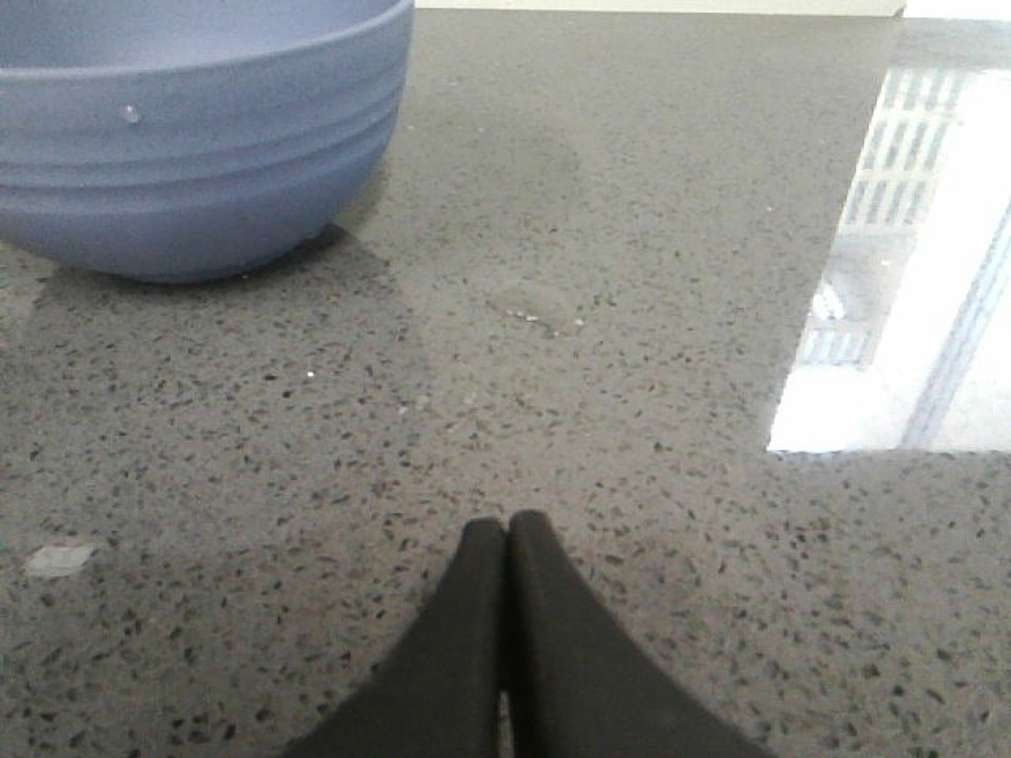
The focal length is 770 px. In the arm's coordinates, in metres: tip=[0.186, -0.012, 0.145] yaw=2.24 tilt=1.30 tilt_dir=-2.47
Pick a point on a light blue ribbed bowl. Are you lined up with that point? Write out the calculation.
Light blue ribbed bowl: pixel (184, 138)
Going straight down, the gripper lands at: (516, 684)
Error right in the image: about -0.071 m
Error up in the image: about 0.094 m
Image right, in the arm's axes = (cos(yaw), sin(yaw)) = (cos(2.24), sin(2.24)) = (-0.620, 0.784)
Image up, in the arm's axes = (-sin(yaw), cos(yaw)) = (-0.784, -0.620)
Move = error right * image right + error up * image up = -0.071 * (-0.620, 0.784) + 0.094 * (-0.784, -0.620) = (-0.030, -0.114) m
Target = tip + move = (0.186, -0.012) + (-0.030, -0.114) = (0.156, -0.126) m
Distance to move = sqrt((-0.030)^2 + (-0.114)^2) = 0.118 m
Lined up (within 0.02 m)? 0.118 >= 0.02, so no
